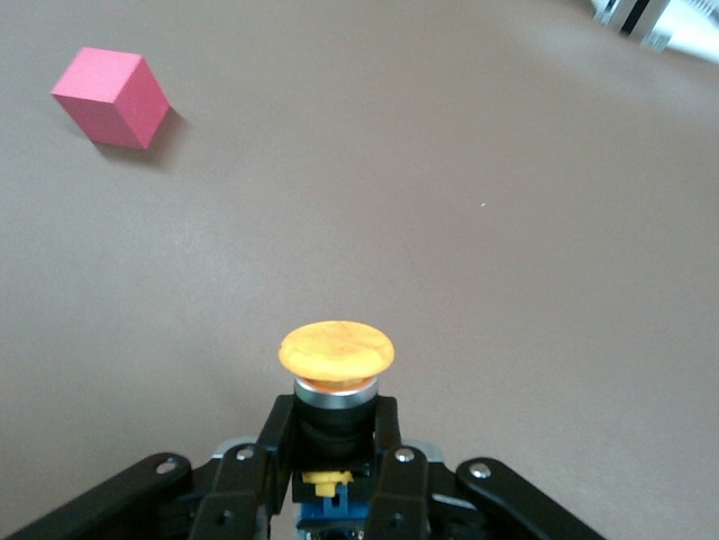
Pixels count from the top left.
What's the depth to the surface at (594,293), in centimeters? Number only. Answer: 34.2
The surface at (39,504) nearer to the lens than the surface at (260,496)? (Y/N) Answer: N
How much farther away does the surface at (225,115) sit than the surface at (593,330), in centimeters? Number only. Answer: 10.0
